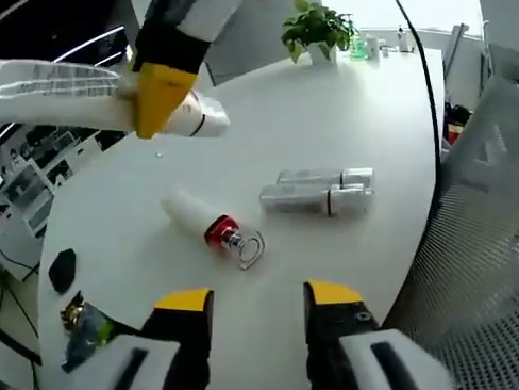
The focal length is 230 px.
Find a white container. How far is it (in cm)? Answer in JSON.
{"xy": [304, 198], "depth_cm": 24.5}
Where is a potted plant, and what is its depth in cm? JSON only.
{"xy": [319, 30], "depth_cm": 84.4}
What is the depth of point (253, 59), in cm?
285.5
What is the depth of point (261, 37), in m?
2.56
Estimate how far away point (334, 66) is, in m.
0.93
